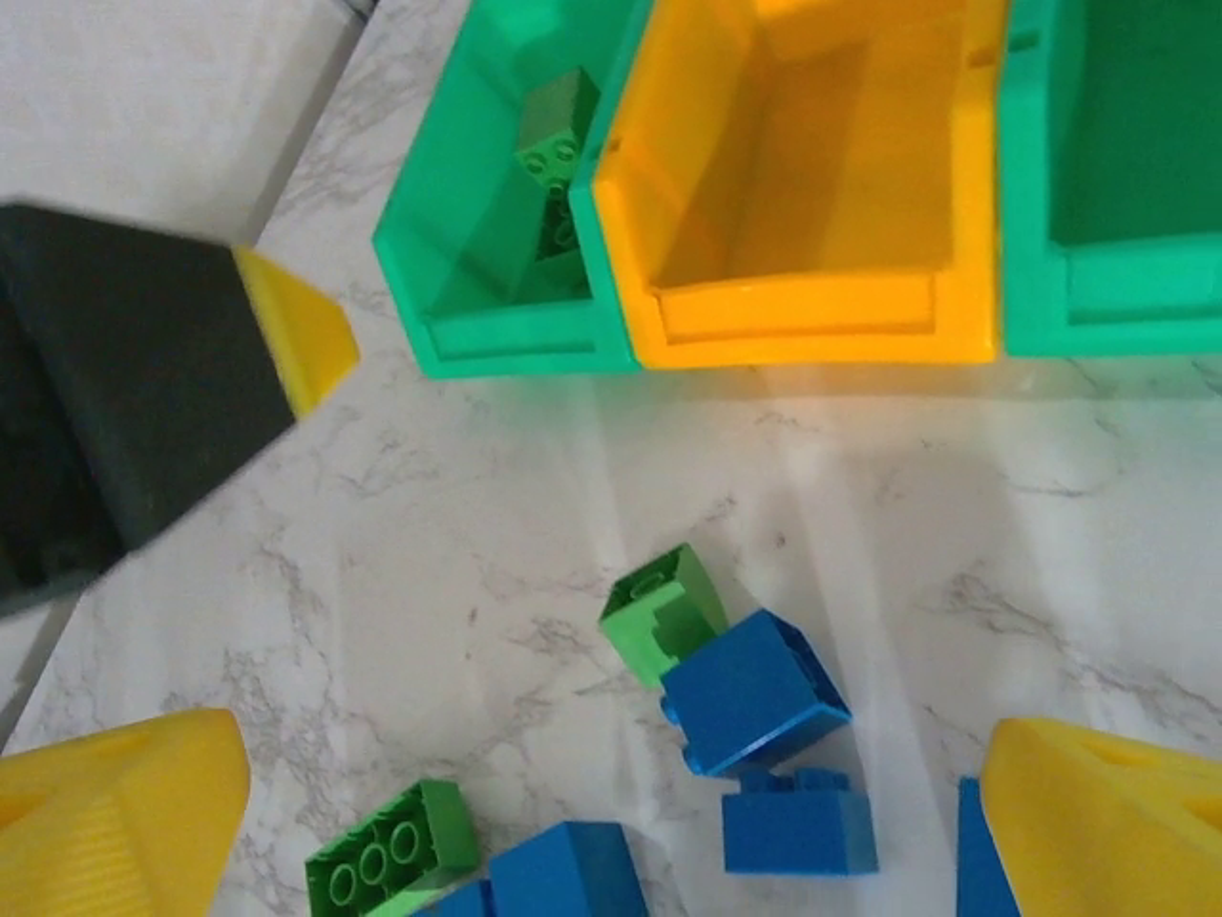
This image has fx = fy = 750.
in the image, relative to the green brick @ (558, 109), is the blue brick @ (753, 698) left or right?
a. left
b. right
b
Camera directions only: what left/right, up/down and forward/back move takes the green lego @ (663, 610) to the blue brick @ (753, 698)?
a. 0.9 inches right / 0.7 inches down / 1.2 inches back
b. 0.9 inches left / 0.7 inches down / 1.2 inches back
a
Which is true of the yellow bin @ (795, 195) compared with the blue brick @ (753, 698): it is farther from the camera, or it is closer to the camera?
a. closer
b. farther
b
Judging by depth from the camera, is the blue brick @ (753, 698) closer or farther than the green brick @ (558, 109)?
a. closer
b. farther
a
Which way, left or right, should the yellow bin @ (795, 195) be dragged across the image to reach the green brick @ (558, 109)?
a. left
b. right
a
Should the yellow bin @ (795, 195) go down or up in the frame in order to reach the green lego @ (663, 610)?
a. up
b. down
b
which way does the blue brick @ (753, 698) move in the image to get to the green brick @ (558, 109), up or down?
a. down
b. up
b
